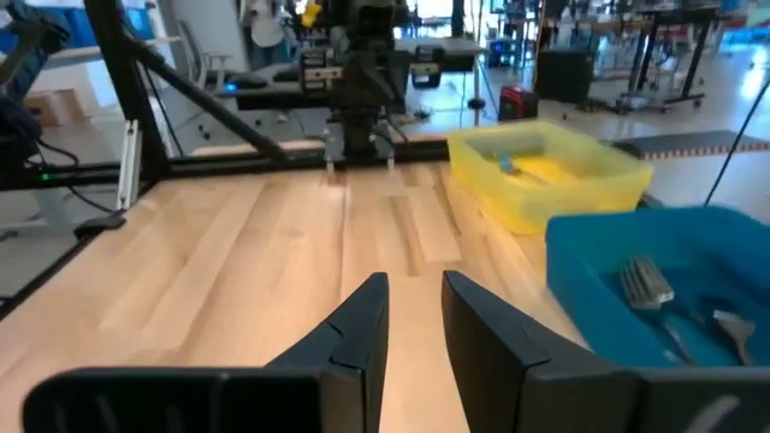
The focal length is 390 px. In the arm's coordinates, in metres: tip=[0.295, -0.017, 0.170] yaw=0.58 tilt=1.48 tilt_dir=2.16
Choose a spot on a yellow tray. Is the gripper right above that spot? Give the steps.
Yellow tray: pixel (527, 194)
Spot straight below the gripper: below the picture
Error right in the picture: about 0.149 m
Error up in the picture: about 0.322 m
Picture right, in the arm's axes = (cos(yaw), sin(yaw)) = (cos(0.58), sin(0.58)) = (0.836, 0.548)
Picture up, in the arm's axes = (-sin(yaw), cos(yaw)) = (-0.548, 0.836)
Move = error right * picture right + error up * picture up = 0.149 * (0.836, 0.548) + 0.322 * (-0.548, 0.836) = (-0.052, 0.351) m
New position = tip + move = (0.295, -0.017) + (-0.052, 0.351) = (0.243, 0.334) m
Length of the move = sqrt((-0.052)^2 + 0.351^2) = 0.355 m
Lined up (within 0.02 m)? 0.355 >= 0.02, so no
